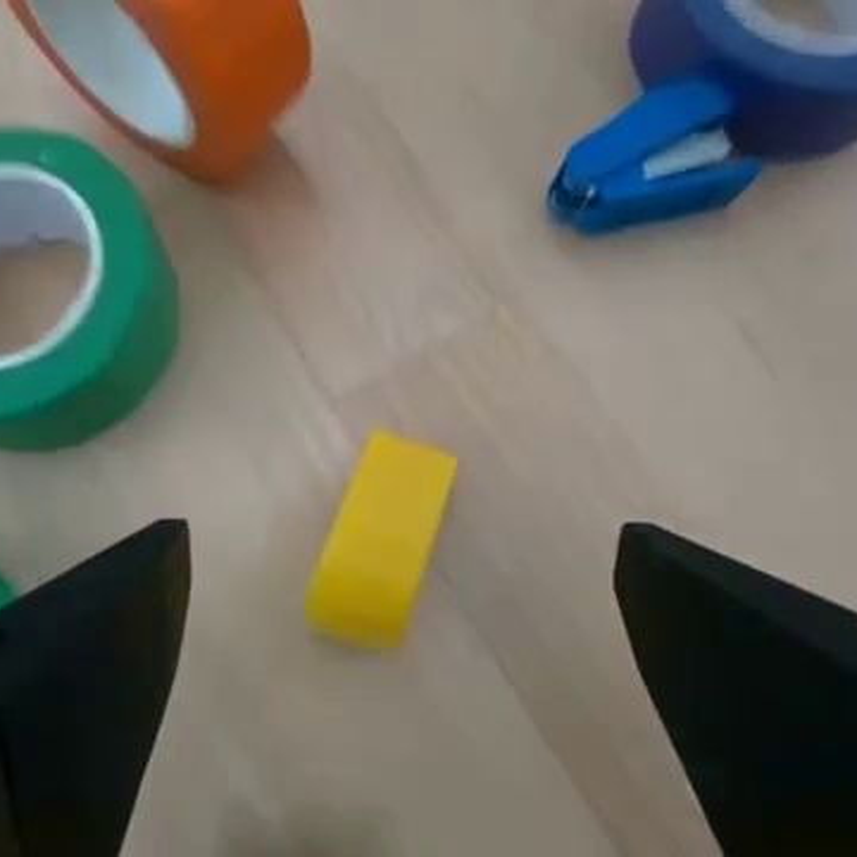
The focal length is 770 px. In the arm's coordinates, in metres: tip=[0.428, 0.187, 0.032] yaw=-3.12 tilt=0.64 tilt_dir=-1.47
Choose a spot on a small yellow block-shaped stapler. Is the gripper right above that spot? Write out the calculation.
Small yellow block-shaped stapler: at (382, 539)
Spot straight below the gripper: (412, 576)
Gap right in the image ≈ -0.005 m
Gap up in the image ≈ 0.007 m
Image right, in the arm's axes = (cos(yaw), sin(yaw)) = (cos(-3.12), sin(-3.12)) = (-1.000, -0.022)
Image up, in the arm's axes = (-sin(yaw), cos(yaw)) = (0.022, -1.000)
Move = gap right × image right + gap up × image up = -0.005 × (-1.000, -0.022) + 0.007 × (0.022, -1.000) = (0.005, -0.007) m
Target = tip + move = (0.428, 0.187) + (0.005, -0.007) = (0.433, 0.180) m
Length of the move = √(0.005² + (-0.007)²) = 0.009 m
Lined up (within 0.02 m)? 0.009 < 0.02, so yes
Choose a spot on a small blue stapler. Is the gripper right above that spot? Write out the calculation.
Small blue stapler: at (639, 163)
Spot straight below the gripper: (412, 576)
Gap right in the image ≈ 0.049 m
Gap up in the image ≈ 0.085 m
Image right, in the arm's axes = (cos(yaw), sin(yaw)) = (cos(-3.12), sin(-3.12)) = (-1.000, -0.022)
Image up, in the arm's axes = (-sin(yaw), cos(yaw)) = (0.022, -1.000)
Move = gap right × image right + gap up × image up = 0.049 × (-1.000, -0.022) + 0.085 × (0.022, -1.000) = (-0.047, -0.086) m
Target = tip + move = (0.428, 0.187) + (-0.047, -0.086) = (0.381, 0.101) m
Length of the move = √((-0.047)² + (-0.086)²) = 0.098 m
Lined up (within 0.02 m)? 0.098 ≥ 0.02, so no
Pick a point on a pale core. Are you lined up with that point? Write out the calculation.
Pale core: at (5, 286)
Spot straight below the gripper: (412, 576)
Gap right in the image ≈ -0.087 m
Gap up in the image ≈ 0.064 m
Image right, in the arm's axes = (cos(yaw), sin(yaw)) = (cos(-3.12), sin(-3.12)) = (-1.000, -0.022)
Image up, in the arm's axes = (-sin(yaw), cos(yaw)) = (0.022, -1.000)
Move = gap right × image right + gap up × image up = -0.087 × (-1.000, -0.022) + 0.064 × (0.022, -1.000) = (0.088, -0.062) m
Target = tip + move = (0.428, 0.187) + (0.088, -0.062) = (0.516, 0.125) m
Length of the move = √(0.088² + (-0.062)²) = 0.108 m
Lined up (within 0.02 m)? 0.108 ≥ 0.02, so no
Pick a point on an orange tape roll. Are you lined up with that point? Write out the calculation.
Orange tape roll: at (177, 67)
Spot straight below the gripper: (412, 576)
Gap right in the image ≈ -0.039 m
Gap up in the image ≈ 0.086 m
Image right, in the arm's axes = (cos(yaw), sin(yaw)) = (cos(-3.12), sin(-3.12)) = (-1.000, -0.022)
Image up, in the arm's axes = (-sin(yaw), cos(yaw)) = (0.022, -1.000)
Move = gap right × image right + gap up × image up = -0.039 × (-1.000, -0.022) + 0.086 × (0.022, -1.000) = (0.041, -0.085) m
Target = tip + move = (0.428, 0.187) + (0.041, -0.085) = (0.469, 0.102) m
Length of the move = √(0.041² + (-0.085)²) = 0.094 m
Lined up (within 0.02 m)? 0.094 ≥ 0.02, so no
